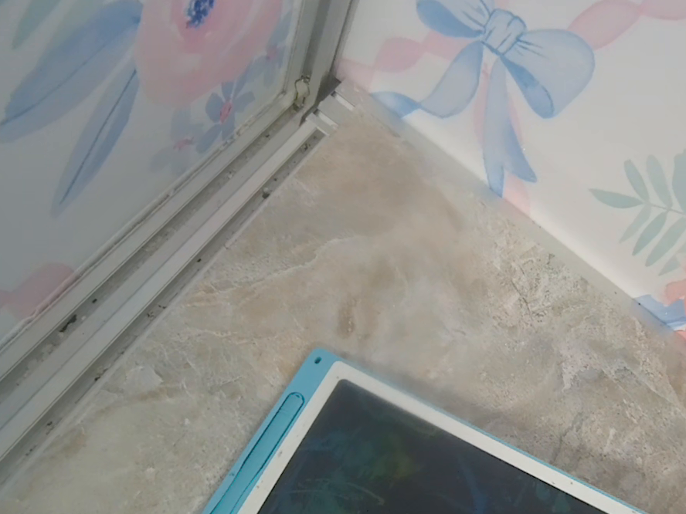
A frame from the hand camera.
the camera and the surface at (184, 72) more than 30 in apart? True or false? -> False.
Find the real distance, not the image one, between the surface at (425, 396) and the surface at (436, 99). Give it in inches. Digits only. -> 9.7
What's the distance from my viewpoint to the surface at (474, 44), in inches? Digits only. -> 16.2
